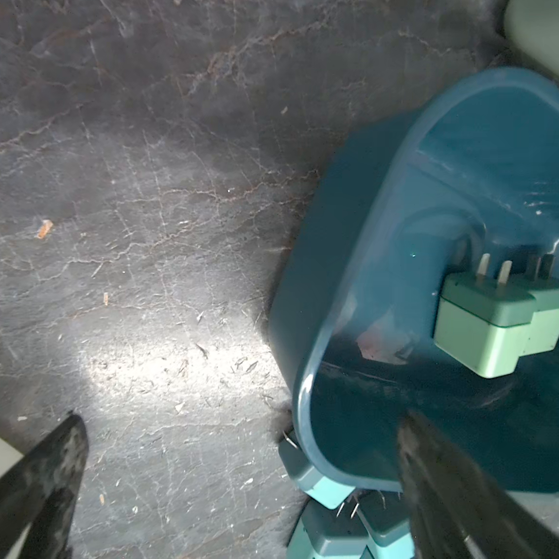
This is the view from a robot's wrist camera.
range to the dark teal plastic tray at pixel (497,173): 187 mm.
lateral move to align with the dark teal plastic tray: 149 mm to the right.
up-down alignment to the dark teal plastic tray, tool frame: 45 mm up.
